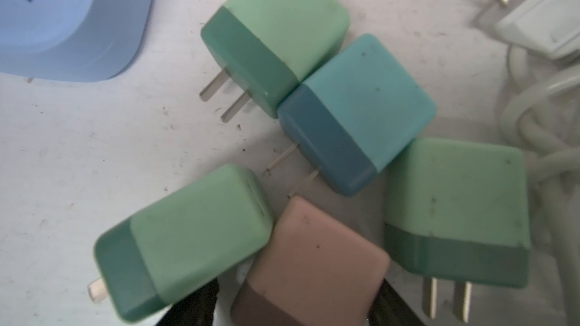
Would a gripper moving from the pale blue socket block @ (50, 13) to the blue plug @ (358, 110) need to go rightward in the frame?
Yes.

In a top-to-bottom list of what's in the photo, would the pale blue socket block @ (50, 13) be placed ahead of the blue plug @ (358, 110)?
Yes.

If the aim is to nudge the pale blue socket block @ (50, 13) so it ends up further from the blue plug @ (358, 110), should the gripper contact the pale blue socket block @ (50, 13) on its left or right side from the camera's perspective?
Right.

